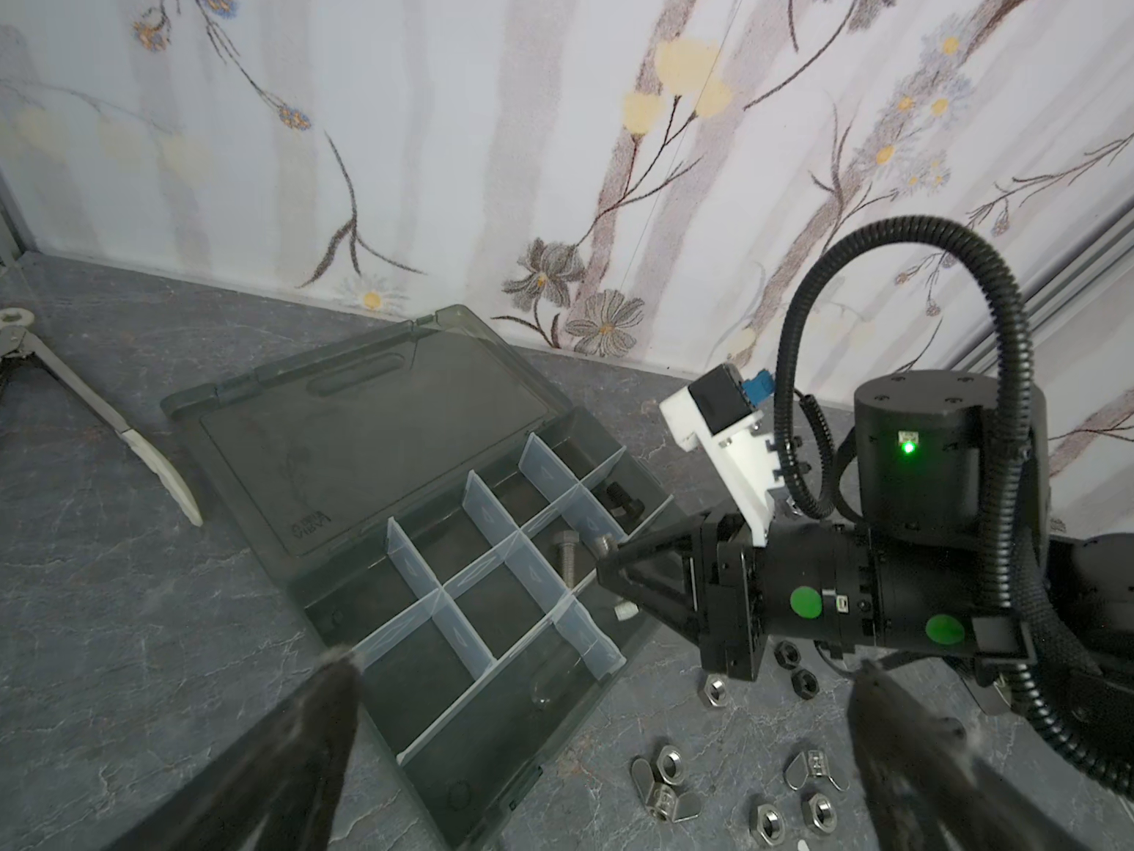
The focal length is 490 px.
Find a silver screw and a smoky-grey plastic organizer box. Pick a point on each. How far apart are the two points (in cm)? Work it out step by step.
Silver screw: pixel (564, 541), depth ≈ 44.5 cm
Smoky-grey plastic organizer box: pixel (403, 464), depth ≈ 45.3 cm
Difference in the image plane ≈ 16.3 cm
Depth difference = 45.3 − 44.5 = 0.8 cm
Straight-line distance = √(difference in the image plane² + depth difference²) = √(16.3² + 0.8²) = 16.3 cm
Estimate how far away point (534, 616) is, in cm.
41.3
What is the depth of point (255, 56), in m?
0.406
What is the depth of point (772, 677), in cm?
46.1
